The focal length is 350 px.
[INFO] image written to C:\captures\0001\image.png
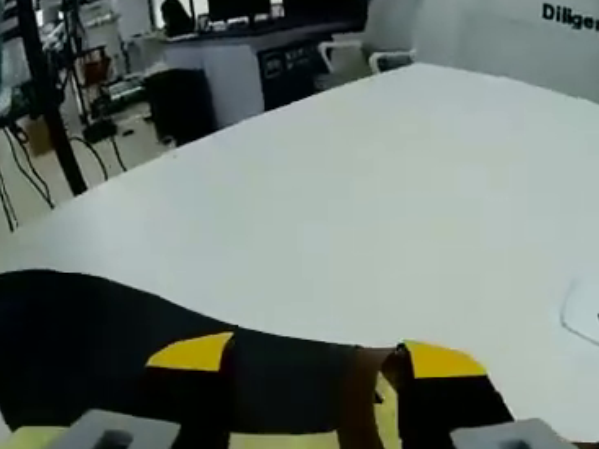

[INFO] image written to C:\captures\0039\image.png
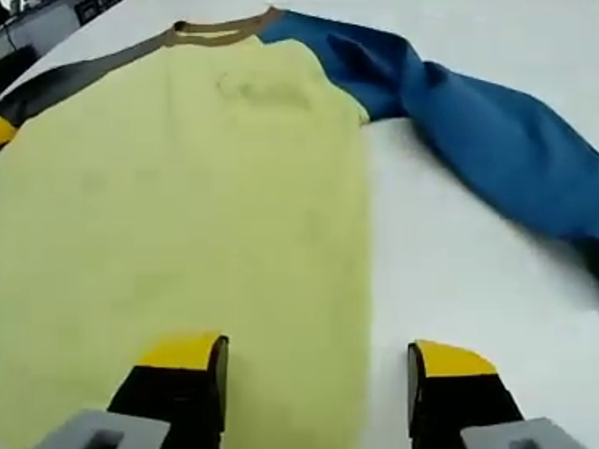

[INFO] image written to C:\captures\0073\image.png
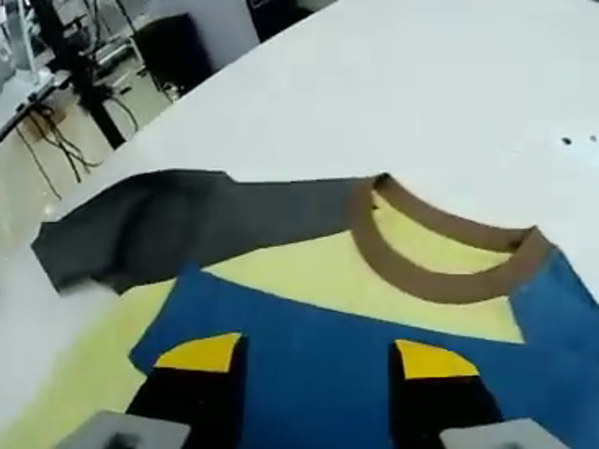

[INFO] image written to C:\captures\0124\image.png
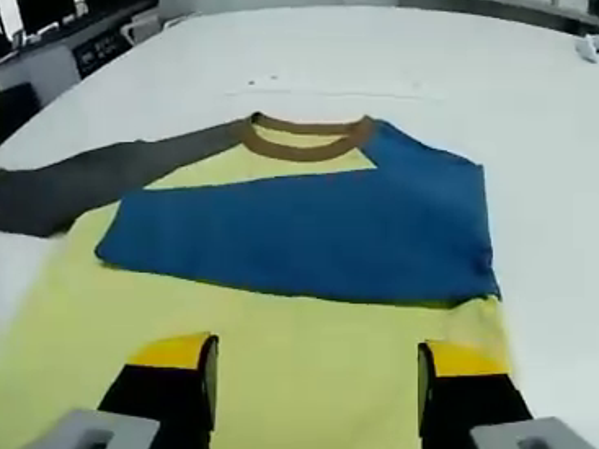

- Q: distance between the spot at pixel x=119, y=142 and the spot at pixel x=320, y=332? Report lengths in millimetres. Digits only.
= 326
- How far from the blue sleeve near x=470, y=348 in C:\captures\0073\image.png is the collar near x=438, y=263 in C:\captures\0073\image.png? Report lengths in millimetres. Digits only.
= 60
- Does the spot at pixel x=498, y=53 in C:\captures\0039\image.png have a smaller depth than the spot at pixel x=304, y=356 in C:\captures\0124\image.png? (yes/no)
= no
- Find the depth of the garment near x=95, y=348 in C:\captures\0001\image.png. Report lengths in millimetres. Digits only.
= 177
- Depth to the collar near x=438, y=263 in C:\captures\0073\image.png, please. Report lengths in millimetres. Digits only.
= 205
